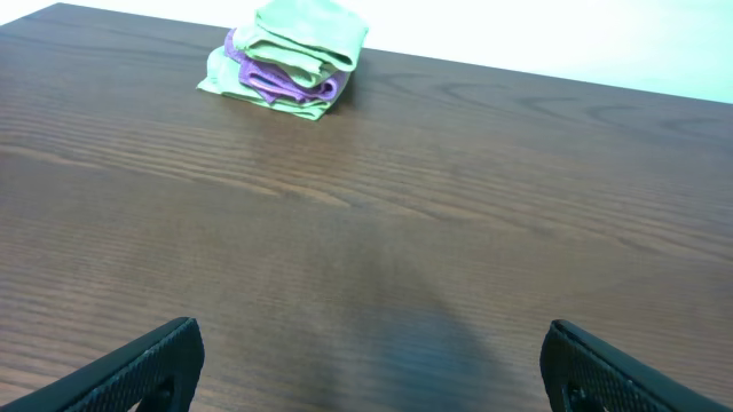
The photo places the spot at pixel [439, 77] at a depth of 532 mm.
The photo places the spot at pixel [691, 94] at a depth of 592 mm.
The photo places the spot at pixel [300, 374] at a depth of 221 mm.
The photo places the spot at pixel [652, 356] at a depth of 256 mm.
